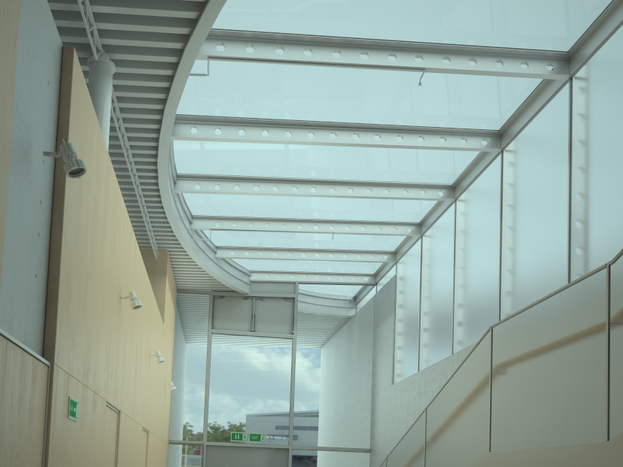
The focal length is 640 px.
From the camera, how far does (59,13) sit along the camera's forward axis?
633 centimetres

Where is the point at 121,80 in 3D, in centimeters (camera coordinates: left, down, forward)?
(191, -146, 719)

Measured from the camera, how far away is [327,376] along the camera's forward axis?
1492 cm

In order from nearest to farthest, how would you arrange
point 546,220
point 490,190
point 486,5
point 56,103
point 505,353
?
point 56,103 < point 505,353 < point 486,5 < point 546,220 < point 490,190

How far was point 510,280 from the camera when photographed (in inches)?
338

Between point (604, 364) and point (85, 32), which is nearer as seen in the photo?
point (604, 364)

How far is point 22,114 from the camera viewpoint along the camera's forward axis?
146 inches

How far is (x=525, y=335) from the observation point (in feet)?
14.9

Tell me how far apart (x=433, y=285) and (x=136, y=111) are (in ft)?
19.7

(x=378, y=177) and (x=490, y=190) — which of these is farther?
(x=378, y=177)

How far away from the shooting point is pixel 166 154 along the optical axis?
8.62 metres

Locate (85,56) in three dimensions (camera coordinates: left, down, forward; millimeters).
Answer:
(2131, -1578, 6807)

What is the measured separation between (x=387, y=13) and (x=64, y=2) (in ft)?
9.90

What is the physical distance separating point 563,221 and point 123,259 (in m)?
4.80

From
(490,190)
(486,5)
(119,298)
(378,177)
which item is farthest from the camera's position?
(378,177)

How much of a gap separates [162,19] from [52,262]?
3.05 metres

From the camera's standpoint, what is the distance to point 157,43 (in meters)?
6.68

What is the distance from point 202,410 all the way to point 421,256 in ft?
19.7

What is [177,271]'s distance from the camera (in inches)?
540

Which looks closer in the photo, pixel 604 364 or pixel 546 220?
pixel 604 364

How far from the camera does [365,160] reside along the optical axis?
10.3 m

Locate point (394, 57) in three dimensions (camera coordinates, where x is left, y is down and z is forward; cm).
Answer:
(-90, -182, 792)

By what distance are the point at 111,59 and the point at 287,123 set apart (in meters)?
2.71
